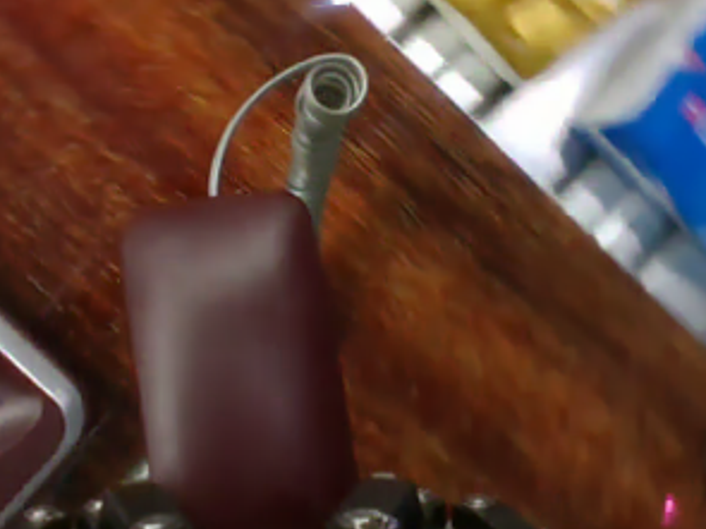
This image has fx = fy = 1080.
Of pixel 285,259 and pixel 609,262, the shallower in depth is pixel 285,259.
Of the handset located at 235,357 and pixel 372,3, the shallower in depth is the handset located at 235,357.
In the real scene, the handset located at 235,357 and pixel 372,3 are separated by 229 millimetres, point to point.
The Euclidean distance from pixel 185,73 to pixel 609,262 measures 162 millimetres.
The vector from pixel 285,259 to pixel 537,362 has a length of 230 millimetres.
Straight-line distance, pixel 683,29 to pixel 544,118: 56 millimetres.
